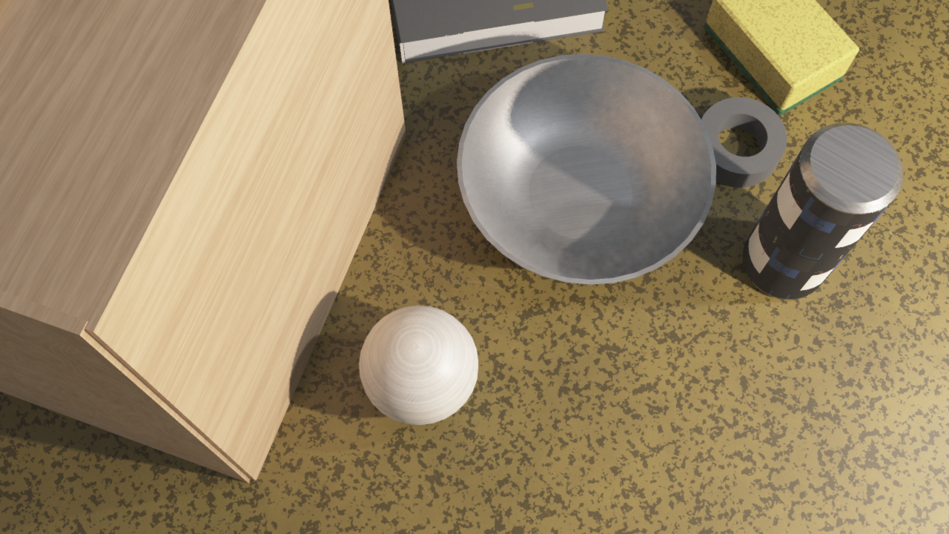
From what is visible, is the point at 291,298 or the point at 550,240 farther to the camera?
the point at 550,240

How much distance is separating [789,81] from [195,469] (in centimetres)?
44.1

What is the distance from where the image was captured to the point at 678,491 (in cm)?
59.7

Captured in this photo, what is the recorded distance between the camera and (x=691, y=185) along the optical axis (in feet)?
2.11

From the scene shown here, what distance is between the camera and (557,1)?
69.7 cm

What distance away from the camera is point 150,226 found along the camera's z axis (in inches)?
14.31

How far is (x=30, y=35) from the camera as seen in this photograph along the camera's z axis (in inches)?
15.44

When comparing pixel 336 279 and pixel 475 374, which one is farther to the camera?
pixel 336 279

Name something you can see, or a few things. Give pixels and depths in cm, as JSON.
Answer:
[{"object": "ball", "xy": [418, 365], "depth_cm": 55.6}, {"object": "can", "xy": [821, 209], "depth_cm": 52.9}]

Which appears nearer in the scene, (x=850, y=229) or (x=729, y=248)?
(x=850, y=229)

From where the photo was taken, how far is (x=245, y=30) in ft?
1.29

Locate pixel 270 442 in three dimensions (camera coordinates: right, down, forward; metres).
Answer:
(-0.120, 0.104, 0.605)

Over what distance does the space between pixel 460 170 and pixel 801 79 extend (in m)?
0.23

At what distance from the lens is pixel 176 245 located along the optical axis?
0.39m

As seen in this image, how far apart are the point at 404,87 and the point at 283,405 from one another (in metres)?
0.23

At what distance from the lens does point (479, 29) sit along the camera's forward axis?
0.69m

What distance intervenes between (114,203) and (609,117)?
0.39m

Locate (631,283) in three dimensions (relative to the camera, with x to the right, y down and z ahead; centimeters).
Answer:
(9.9, 1.1, 64.6)
